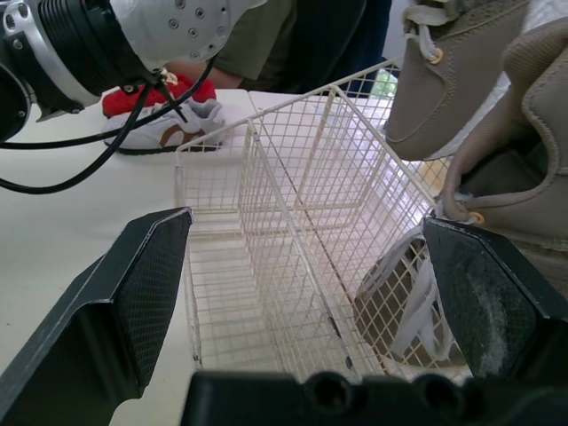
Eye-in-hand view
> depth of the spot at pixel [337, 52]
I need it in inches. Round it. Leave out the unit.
31
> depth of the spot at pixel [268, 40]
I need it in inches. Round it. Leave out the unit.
29
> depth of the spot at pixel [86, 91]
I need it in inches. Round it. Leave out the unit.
9
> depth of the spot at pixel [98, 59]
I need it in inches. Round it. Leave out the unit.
8
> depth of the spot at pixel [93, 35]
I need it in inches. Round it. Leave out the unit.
8
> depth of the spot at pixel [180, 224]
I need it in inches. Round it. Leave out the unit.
4
